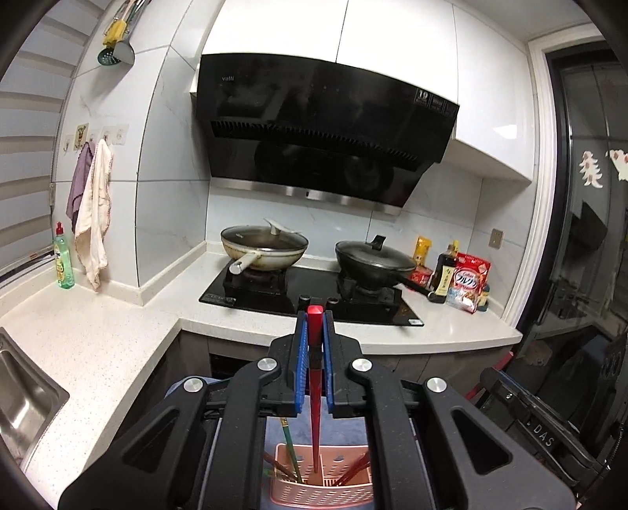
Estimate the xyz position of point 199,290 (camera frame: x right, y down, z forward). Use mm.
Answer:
(-388, 118, 744)

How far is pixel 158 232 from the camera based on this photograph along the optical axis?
2.108ft

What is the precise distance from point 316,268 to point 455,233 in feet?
2.65

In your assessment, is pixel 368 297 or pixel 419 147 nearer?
pixel 419 147

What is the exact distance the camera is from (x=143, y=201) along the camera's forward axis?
526 mm

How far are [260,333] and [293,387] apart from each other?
1.877 feet

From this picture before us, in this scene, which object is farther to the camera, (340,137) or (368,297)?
(368,297)

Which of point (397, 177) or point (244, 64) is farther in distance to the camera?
point (397, 177)

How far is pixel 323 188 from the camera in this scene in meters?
1.01

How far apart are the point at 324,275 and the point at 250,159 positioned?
0.60 m

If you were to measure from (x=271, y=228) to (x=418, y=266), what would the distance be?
737 millimetres

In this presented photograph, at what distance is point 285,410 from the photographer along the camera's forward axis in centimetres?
6.6

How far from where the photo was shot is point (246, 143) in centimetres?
84.5

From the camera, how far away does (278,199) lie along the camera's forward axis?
1080 mm

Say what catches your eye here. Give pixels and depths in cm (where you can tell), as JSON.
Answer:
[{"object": "stove", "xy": [314, 294]}, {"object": "black hood", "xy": [322, 130], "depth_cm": 70.8}]

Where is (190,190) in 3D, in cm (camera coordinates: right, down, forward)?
(-48.5, -25.3, 83.0)

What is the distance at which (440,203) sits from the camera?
1139mm

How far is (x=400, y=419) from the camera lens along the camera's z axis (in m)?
0.05
